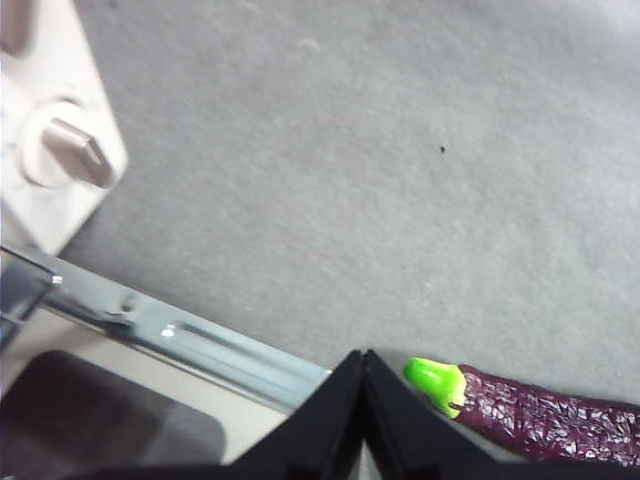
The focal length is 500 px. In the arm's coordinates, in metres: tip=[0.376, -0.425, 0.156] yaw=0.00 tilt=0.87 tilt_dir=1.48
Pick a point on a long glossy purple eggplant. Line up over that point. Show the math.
Long glossy purple eggplant: at (538, 423)
Spot straight below the gripper: (332, 466)
Gap right in the image ≈ 0.096 m
Gap up in the image ≈ 0.017 m
Image right, in the arm's axes = (cos(yaw), sin(yaw)) = (cos(0.00), sin(0.00)) = (1.000, 0.000)
Image up, in the arm's axes = (-sin(yaw), cos(yaw)) = (0.000, 1.000)
Move = gap right · image right + gap up · image up = 0.096 · (1.000, 0.000) + 0.017 · (0.000, 1.000) = (0.096, 0.017) m
Target = tip + move = (0.376, -0.425) + (0.096, 0.017) = (0.472, -0.408) m
Length of the move = √(0.096² + 0.017²) = 0.097 m
Lined up already (within 0.02 m)? 0.097 ≥ 0.02, so no
